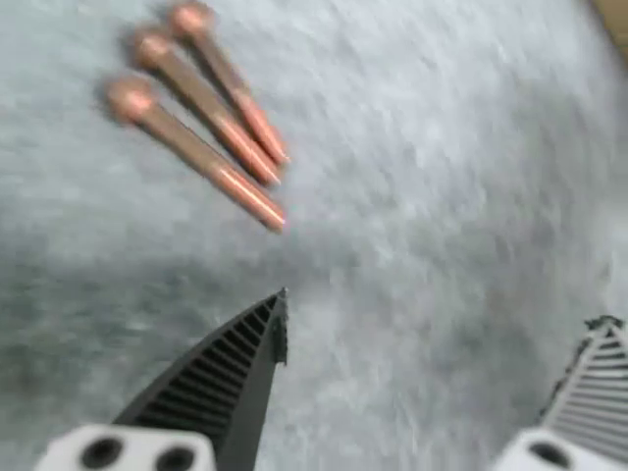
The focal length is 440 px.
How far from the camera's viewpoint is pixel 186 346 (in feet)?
0.490

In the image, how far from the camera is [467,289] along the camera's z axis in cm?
18.8

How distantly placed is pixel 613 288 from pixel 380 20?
174mm

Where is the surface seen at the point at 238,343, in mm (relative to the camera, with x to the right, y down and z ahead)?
(-19, 27, 109)

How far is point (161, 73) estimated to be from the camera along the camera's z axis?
0.176 m

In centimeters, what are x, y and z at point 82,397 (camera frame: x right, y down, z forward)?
(-7.1, 5.0, 13.6)

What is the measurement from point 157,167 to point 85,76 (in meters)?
0.047

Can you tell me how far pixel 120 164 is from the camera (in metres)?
0.164

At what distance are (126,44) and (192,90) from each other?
38mm

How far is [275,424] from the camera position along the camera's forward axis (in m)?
0.150

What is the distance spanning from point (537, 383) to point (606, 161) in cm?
13.3

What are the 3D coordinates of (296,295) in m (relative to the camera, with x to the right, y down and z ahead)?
(-0.007, 0.023, 0.166)

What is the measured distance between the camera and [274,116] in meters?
0.190

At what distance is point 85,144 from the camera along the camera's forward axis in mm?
163

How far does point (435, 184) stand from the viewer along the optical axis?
20.1 centimetres

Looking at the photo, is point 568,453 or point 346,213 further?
point 346,213

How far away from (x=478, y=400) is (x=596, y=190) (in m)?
0.132

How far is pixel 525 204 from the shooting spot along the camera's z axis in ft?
0.698

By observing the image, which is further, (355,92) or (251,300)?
(355,92)

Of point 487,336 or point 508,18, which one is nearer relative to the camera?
point 487,336

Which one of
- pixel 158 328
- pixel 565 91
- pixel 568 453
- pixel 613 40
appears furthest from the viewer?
pixel 613 40

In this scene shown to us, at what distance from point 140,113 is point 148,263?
0.054 metres

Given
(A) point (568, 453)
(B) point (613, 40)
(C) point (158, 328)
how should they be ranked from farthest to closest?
(B) point (613, 40) > (C) point (158, 328) > (A) point (568, 453)
